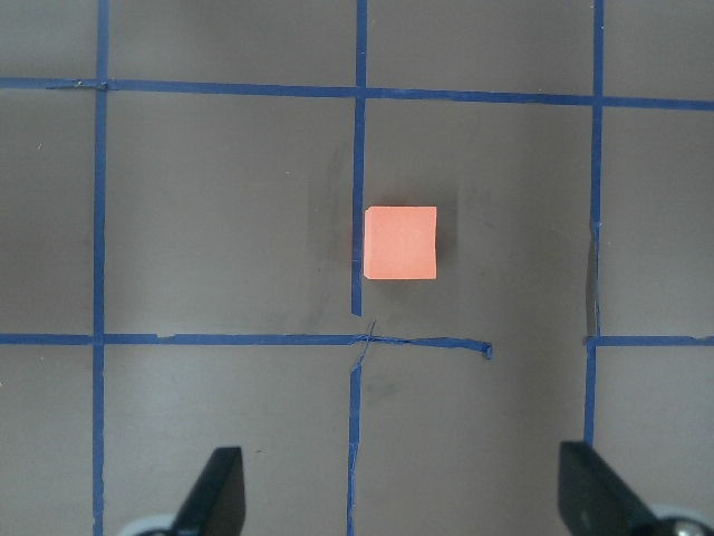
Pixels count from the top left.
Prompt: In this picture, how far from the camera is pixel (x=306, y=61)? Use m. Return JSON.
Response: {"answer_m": 0.493}

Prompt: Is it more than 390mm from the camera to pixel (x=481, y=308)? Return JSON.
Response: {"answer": true}

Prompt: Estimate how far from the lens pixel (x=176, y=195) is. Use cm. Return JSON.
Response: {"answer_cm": 48.9}

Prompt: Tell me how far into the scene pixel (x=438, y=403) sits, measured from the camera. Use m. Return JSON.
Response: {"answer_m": 0.513}

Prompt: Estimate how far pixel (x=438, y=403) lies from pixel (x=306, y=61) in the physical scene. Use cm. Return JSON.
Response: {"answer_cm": 35.5}

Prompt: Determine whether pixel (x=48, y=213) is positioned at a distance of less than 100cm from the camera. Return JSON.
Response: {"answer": true}

